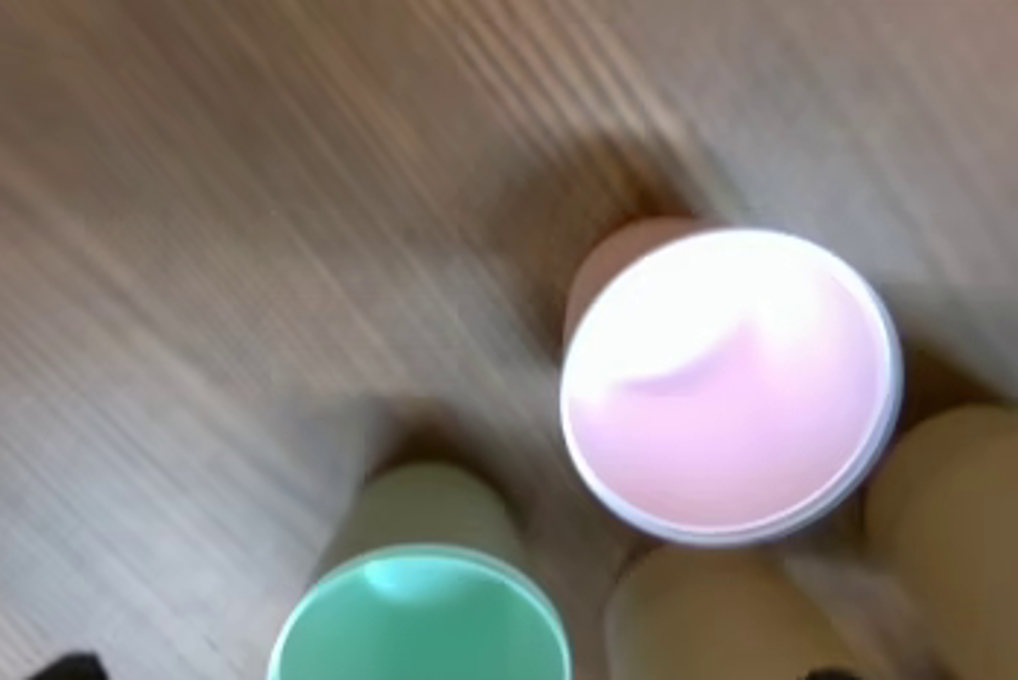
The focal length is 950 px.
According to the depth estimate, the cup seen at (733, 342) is 0.24 m from the camera.
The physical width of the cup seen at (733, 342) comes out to 0.08 m.
